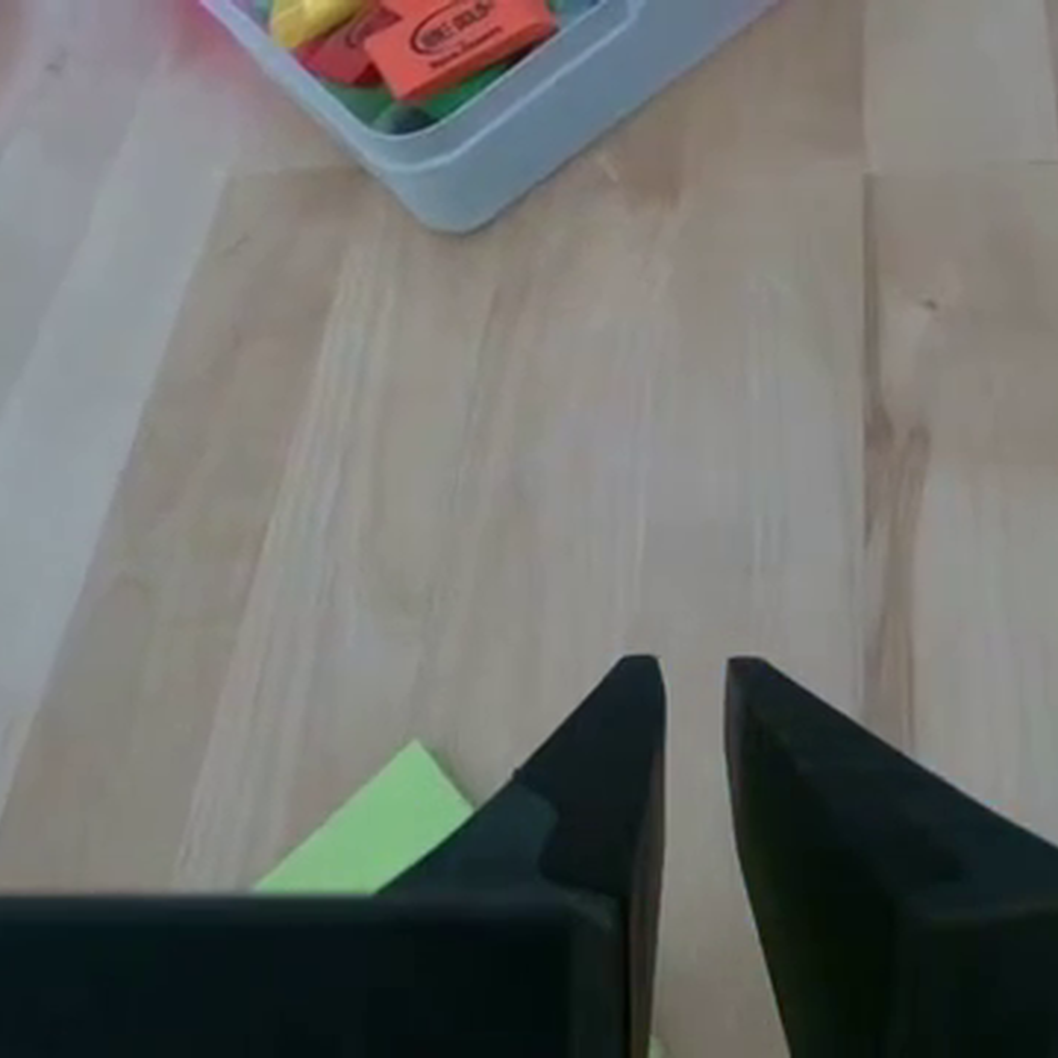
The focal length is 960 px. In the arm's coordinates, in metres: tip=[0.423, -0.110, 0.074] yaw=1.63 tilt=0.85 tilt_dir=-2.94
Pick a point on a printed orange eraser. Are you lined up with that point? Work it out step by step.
Printed orange eraser: at (415, 72)
Where the gripper would land, going straight down: (735, 834)
Gap right in the picture ≈ -0.070 m
Gap up in the picture ≈ 0.194 m
Picture right, in the arm's axes = (cos(yaw), sin(yaw)) = (cos(1.63), sin(1.63)) = (-0.059, 0.998)
Picture up, in the arm's axes = (-sin(yaw), cos(yaw)) = (-0.998, -0.059)
Move = gap right × picture right + gap up × picture up = -0.070 × (-0.059, 0.998) + 0.194 × (-0.998, -0.059) = (-0.189, -0.081) m
New position = tip + move = (0.423, -0.110) + (-0.189, -0.081) = (0.234, -0.191) m
Distance to move = √((-0.189)² + (-0.081)²) = 0.206 m
Lined up (within 0.02 m)? 0.206 ≥ 0.02, so no
